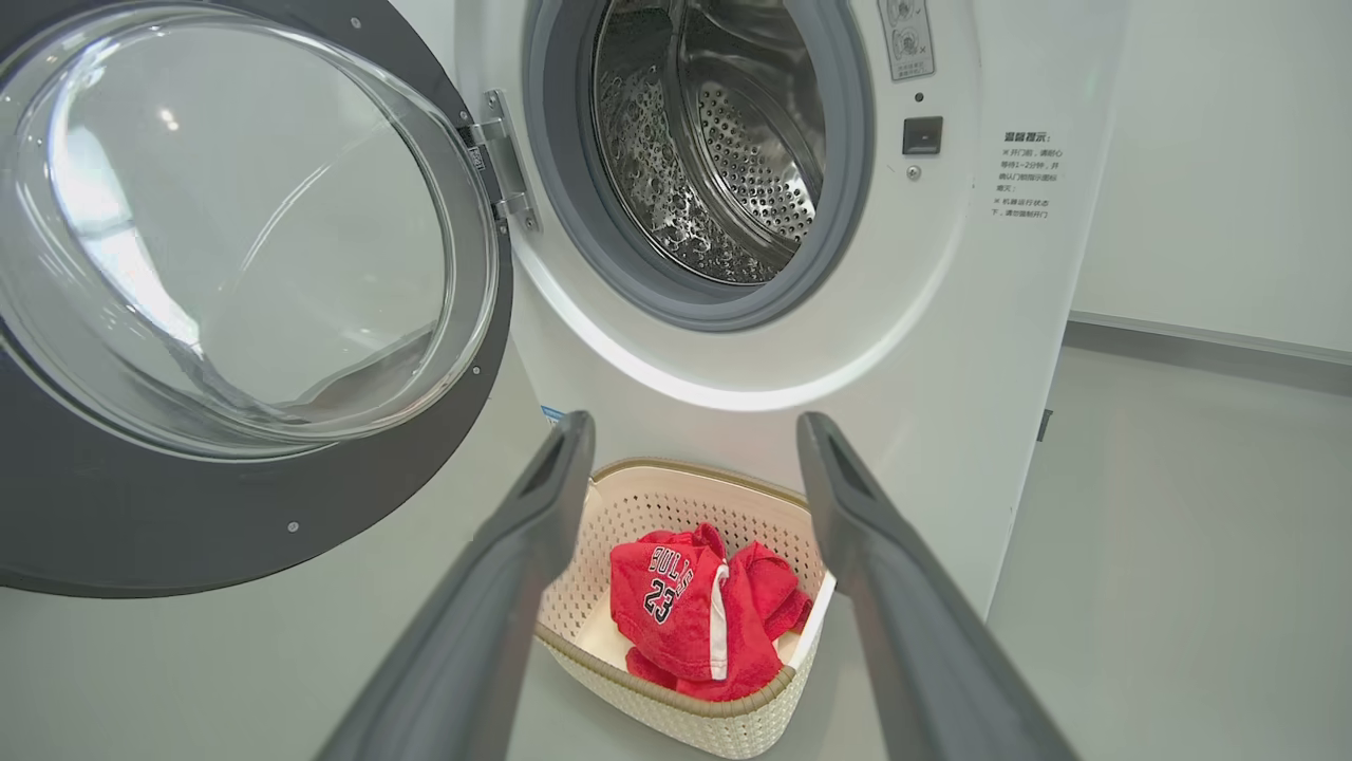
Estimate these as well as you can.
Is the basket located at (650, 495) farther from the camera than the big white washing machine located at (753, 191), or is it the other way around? the big white washing machine
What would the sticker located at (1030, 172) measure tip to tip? roughly 4.4 cm
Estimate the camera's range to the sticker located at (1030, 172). roughly 25.3 cm
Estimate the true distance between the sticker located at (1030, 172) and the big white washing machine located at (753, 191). roughly 49.6 cm
